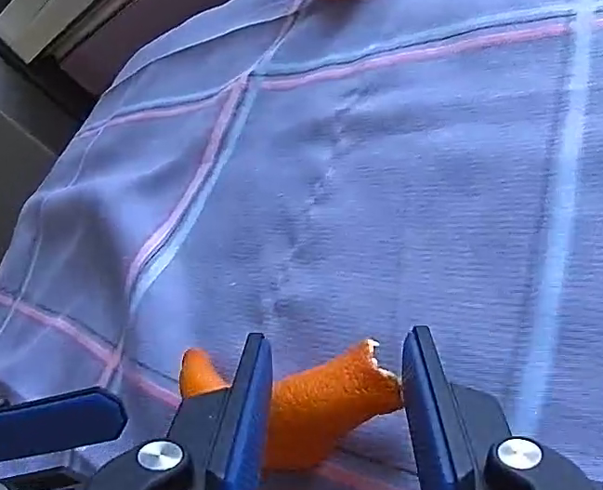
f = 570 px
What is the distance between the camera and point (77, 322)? 27.1 cm.
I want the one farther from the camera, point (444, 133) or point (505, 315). Point (444, 133).
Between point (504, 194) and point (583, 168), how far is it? 2.4 cm.
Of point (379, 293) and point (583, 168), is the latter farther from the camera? No.
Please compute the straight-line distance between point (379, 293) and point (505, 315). 4.1 cm.
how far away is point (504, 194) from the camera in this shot 15.2 cm.
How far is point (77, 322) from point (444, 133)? 19.9 cm.
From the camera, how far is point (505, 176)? 15.4 cm.
